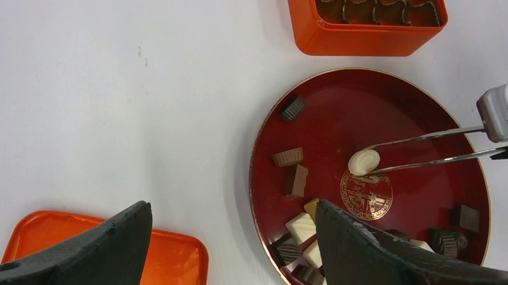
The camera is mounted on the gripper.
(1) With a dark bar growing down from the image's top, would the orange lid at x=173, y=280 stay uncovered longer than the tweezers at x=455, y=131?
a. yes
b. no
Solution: a
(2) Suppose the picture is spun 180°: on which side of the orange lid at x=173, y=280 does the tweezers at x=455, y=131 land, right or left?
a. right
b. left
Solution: b
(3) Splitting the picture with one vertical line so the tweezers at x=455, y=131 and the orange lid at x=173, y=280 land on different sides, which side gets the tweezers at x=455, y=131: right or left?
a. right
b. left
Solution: a
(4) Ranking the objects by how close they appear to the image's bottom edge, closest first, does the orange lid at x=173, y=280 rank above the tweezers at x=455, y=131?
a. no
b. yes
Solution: b
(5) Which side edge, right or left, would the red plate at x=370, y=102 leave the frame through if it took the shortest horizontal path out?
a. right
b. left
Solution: a
